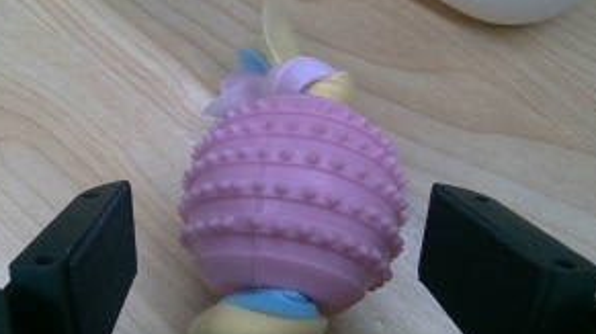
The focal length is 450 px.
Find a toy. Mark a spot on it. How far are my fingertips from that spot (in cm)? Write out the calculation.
Where the fingertips would meet: pixel (276, 222), depth ≈ 11.2 cm
Toy: pixel (293, 203), depth ≈ 9.0 cm
Forward = object depth − fingertip depth = 9.0 − 11.2 = -2.2 cm
Right of the fingertips ≈ 0.2 cm
Down from the fingertips ≈ -0.5 cm
Total distance = √(forward² + right² + down²) = √((-2.2)² + 0.2² + (-0.5)²) = 2.3 cm
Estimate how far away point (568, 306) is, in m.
0.066
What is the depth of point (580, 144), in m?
0.154
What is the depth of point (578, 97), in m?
0.160
